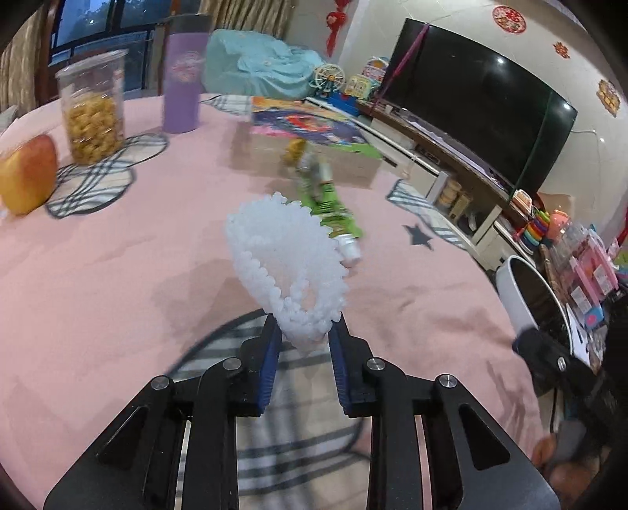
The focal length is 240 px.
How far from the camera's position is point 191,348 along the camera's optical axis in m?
0.123

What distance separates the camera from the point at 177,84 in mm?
239

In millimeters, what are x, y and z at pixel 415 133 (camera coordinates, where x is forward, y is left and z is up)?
(1139, -644, 716)

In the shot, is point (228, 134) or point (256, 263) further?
point (228, 134)

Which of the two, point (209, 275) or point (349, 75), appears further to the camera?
point (349, 75)

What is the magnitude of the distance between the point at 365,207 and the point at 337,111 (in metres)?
1.503

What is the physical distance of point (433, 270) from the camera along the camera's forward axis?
23.2 cm

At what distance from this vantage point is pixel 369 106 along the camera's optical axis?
1.264 m

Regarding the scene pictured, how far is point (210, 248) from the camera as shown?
0.174m

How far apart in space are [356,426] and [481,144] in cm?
149.7

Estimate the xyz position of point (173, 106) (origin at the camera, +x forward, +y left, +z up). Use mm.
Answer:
(262, 188, 222)

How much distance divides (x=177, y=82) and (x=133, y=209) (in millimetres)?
211

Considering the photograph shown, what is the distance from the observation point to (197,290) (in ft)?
0.489

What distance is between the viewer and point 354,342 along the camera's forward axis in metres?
0.091

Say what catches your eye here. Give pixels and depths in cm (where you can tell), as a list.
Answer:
- green spouted pouch (328,204): 21.2 cm
- white foam fruit net (287,259)
- apple (26,179)
- colourful box (314,133): 28.2 cm
- purple tumbler (183,82): 24.1 cm

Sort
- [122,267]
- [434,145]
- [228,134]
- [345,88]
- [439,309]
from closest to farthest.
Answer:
[122,267]
[439,309]
[228,134]
[434,145]
[345,88]

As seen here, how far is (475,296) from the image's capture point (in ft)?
0.720

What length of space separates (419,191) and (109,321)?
4.684 feet
